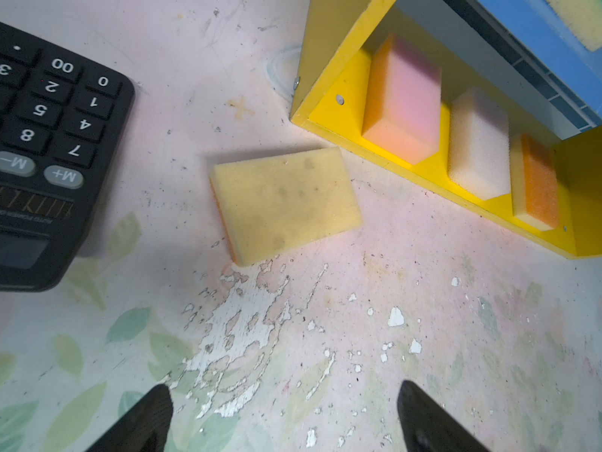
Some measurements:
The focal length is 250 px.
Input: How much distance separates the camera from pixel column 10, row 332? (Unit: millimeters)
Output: 123 millimeters
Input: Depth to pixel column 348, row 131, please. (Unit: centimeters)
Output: 26 centimeters
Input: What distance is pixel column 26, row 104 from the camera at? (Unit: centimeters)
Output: 14 centimeters
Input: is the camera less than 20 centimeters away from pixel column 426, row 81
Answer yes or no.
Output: no
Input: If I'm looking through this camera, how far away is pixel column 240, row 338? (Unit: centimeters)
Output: 18 centimeters
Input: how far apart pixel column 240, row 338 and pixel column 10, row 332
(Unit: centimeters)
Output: 13 centimeters
